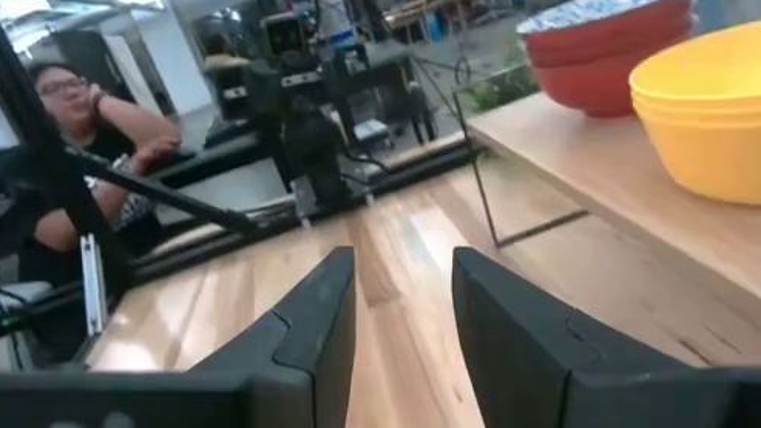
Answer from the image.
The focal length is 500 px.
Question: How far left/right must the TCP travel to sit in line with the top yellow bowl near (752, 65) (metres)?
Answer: right by 0.208

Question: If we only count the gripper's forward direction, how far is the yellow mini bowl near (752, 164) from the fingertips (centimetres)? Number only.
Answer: 10.4

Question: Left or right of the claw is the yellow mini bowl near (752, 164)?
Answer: right

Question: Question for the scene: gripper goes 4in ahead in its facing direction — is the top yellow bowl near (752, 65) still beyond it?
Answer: Yes

